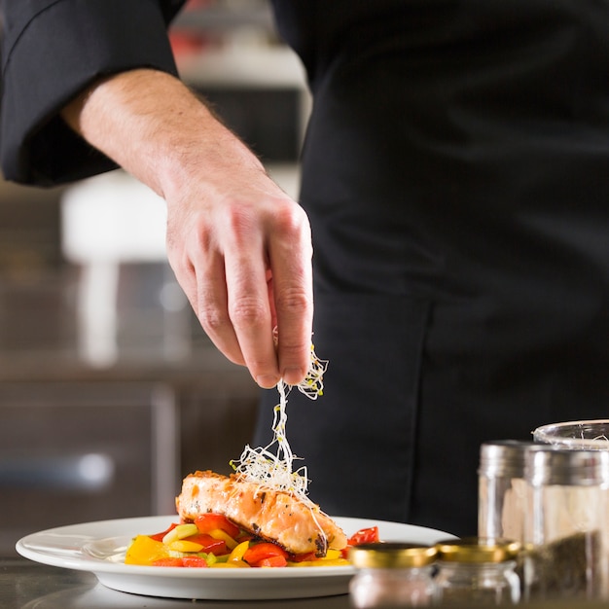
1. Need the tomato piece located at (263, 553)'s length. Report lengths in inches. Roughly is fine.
1 inch
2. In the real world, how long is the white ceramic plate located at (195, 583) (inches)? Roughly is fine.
11 inches
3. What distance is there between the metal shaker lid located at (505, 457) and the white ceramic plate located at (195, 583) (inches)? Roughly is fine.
9 inches
